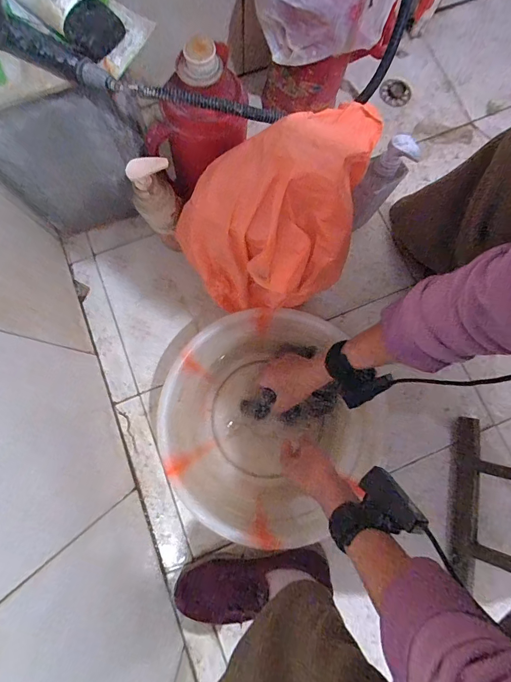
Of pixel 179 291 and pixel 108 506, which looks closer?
pixel 108 506

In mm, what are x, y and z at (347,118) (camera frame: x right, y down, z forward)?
(101, -247, 392)

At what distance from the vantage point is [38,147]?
1.581ft

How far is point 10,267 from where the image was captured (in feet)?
1.587

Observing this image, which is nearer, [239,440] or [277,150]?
[277,150]

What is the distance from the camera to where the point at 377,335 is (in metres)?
0.463

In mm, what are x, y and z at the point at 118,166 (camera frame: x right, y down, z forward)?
(-222, -283, 565)

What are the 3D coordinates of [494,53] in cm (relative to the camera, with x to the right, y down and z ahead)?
(52.7, -63.9, 78.8)

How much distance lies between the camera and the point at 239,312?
609 mm

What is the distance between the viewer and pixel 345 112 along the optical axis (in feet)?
1.284

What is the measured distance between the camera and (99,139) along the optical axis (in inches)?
19.88

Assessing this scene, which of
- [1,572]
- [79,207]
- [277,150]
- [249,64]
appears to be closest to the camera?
[277,150]

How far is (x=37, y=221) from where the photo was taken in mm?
626

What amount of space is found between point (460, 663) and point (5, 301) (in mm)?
546

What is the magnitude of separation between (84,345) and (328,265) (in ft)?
1.423

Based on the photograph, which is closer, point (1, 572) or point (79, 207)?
point (1, 572)

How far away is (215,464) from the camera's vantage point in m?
0.656

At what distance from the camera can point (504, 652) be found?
0.914ft

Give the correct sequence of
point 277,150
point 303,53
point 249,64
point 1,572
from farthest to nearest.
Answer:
point 249,64 > point 303,53 > point 1,572 > point 277,150

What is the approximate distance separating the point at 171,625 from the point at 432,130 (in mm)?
1046

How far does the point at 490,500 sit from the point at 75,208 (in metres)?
0.888

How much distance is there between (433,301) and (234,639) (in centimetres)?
58.9

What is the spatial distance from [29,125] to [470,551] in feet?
2.939
